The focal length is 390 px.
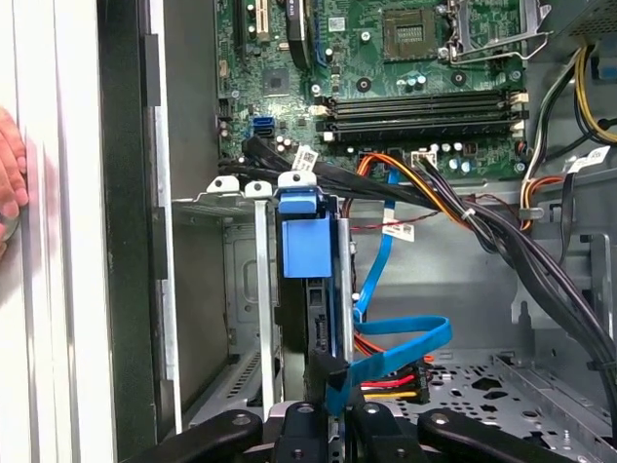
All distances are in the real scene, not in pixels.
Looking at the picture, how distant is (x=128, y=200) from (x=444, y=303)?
26.0 centimetres

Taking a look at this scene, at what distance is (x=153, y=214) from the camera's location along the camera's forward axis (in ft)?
0.549

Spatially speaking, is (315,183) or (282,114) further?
(282,114)

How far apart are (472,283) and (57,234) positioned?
371mm

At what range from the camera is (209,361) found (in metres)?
0.265

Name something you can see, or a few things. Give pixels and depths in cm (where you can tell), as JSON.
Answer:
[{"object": "motherboard", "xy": [387, 56], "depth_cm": 31.0}, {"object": "disk", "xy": [307, 242], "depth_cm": 17.5}, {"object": "blue wire", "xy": [406, 353]}]

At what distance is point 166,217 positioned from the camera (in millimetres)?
169

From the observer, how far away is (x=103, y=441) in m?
0.349

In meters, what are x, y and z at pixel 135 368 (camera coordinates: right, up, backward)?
(-0.074, -0.059, -0.163)

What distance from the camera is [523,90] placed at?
0.948 feet

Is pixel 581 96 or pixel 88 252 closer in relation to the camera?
pixel 581 96

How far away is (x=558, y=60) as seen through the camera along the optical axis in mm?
307

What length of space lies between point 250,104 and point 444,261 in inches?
8.16

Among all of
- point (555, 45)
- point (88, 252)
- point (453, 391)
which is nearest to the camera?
point (453, 391)

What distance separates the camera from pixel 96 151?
0.350 meters

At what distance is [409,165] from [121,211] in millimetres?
202

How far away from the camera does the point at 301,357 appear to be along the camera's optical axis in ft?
0.586

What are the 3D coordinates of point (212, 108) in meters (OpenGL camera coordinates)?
(-0.075, 0.095, -0.300)
